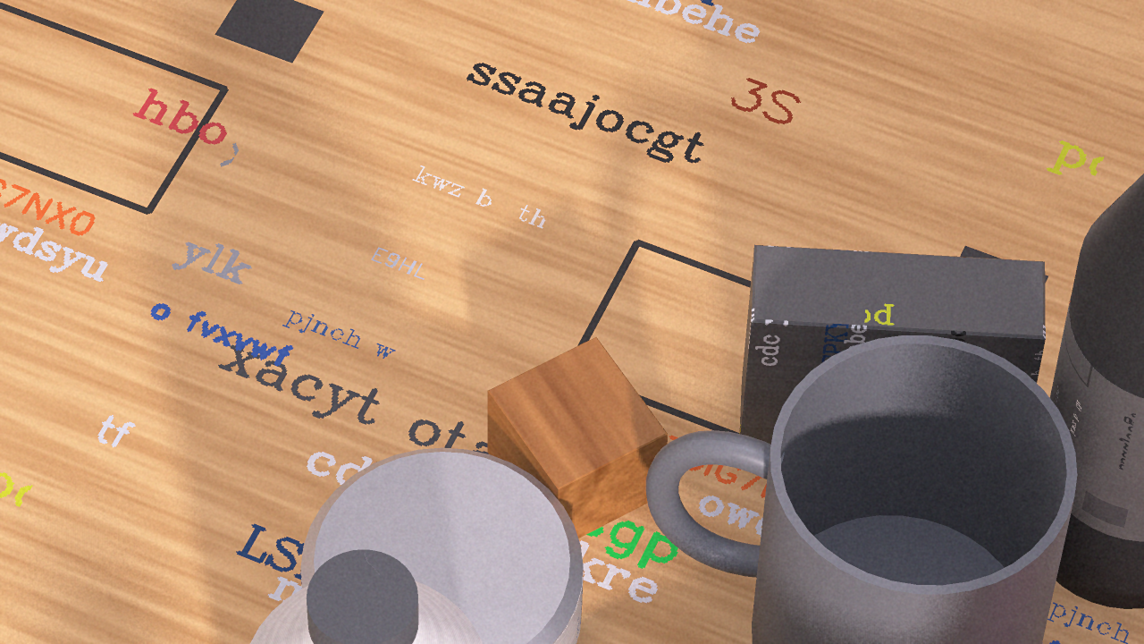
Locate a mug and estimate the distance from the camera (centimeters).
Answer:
(894,500), 129.9 centimeters

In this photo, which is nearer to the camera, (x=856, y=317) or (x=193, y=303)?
(x=856, y=317)

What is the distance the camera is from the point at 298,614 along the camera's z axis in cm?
114.9

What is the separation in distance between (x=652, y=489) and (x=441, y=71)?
22.0cm

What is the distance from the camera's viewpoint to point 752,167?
1386mm

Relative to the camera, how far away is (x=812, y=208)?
1.377 m

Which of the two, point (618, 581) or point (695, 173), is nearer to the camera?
point (618, 581)

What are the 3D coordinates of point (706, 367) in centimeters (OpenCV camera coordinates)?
(4.3, 1.4, 134.1)

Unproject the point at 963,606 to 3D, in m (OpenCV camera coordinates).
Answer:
(0.111, 0.081, 1.187)

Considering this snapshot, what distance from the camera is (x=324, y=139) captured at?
1389 millimetres

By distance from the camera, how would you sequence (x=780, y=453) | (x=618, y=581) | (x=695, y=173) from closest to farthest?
1. (x=780, y=453)
2. (x=618, y=581)
3. (x=695, y=173)

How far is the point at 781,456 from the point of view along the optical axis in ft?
4.010

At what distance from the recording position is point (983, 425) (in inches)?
49.26

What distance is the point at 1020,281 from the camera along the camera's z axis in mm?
1271

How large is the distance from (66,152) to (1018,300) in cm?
32.8

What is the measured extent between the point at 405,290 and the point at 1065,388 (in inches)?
9.34

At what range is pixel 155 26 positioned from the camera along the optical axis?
1.415m

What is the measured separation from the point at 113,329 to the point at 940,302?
271mm
